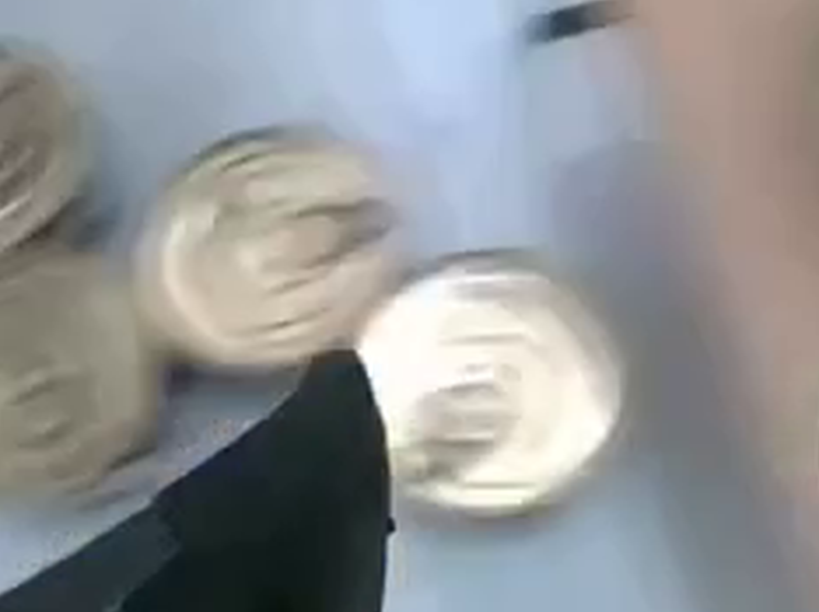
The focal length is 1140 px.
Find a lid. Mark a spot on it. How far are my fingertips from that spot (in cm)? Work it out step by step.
Where the fingertips would meet: at (621, 410), depth ≈ 10.9 cm
Lid: at (488, 351), depth ≈ 36.5 cm
Ahead = object depth - fingertip depth = 36.5 - 10.9 = 25.6 cm
Right of the fingertips ≈ -1.8 cm
Down from the fingertips ≈ 2.5 cm
Distance = √(ahead² + right² + down²) = √(25.6² + (-1.8)² + 2.5²) = 25.8 cm
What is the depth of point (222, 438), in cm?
40.6
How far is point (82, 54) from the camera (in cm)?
46.5
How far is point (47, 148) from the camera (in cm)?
40.2
